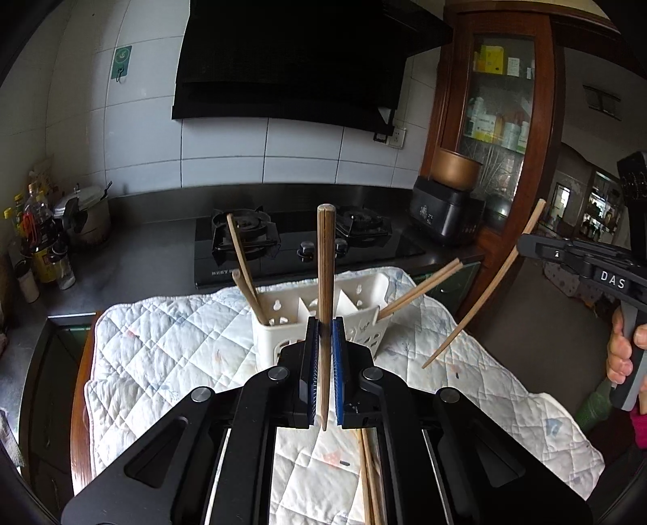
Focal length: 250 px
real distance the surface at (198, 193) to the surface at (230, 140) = 0.23 m
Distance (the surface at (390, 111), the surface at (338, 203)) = 0.50 m
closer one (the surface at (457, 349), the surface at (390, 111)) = The surface at (457, 349)
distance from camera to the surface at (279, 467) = 0.22 m
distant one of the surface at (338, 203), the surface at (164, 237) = The surface at (338, 203)
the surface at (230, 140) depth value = 0.81 m
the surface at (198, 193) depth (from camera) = 0.83 m
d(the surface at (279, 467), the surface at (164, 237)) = 0.76 m
